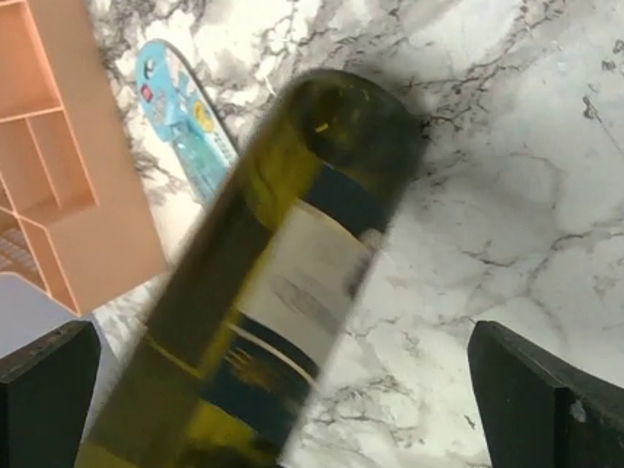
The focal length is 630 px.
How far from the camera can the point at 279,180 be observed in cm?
24.4

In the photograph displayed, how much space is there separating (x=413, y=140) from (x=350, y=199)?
1.78 inches

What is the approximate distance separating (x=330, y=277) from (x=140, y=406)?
0.081m

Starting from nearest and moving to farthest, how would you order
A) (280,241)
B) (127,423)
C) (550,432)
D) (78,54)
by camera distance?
(550,432) < (127,423) < (280,241) < (78,54)

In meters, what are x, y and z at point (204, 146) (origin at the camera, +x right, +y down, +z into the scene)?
(-0.072, -0.059, 0.428)

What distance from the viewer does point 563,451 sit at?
0.314ft

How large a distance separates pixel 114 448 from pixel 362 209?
0.411 feet

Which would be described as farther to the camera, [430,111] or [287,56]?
[287,56]

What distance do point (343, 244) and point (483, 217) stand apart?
0.266 ft

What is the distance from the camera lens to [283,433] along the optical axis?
21.9 centimetres

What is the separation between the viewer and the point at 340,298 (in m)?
0.238

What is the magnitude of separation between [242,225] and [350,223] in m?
0.042

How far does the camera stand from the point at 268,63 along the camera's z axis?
352mm

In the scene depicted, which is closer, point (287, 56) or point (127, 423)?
point (127, 423)

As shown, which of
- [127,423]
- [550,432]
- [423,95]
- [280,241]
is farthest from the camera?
[423,95]

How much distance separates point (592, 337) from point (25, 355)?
233 mm

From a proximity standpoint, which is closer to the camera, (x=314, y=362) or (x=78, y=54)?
(x=314, y=362)

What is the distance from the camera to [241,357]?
216 mm

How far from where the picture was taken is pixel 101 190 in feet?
1.676

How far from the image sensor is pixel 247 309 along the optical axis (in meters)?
0.221

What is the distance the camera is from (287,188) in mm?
242

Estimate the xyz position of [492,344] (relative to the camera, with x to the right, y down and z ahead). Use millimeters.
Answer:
(38, 24, 134)

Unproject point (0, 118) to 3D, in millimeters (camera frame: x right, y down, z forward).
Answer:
(-242, -89, 490)
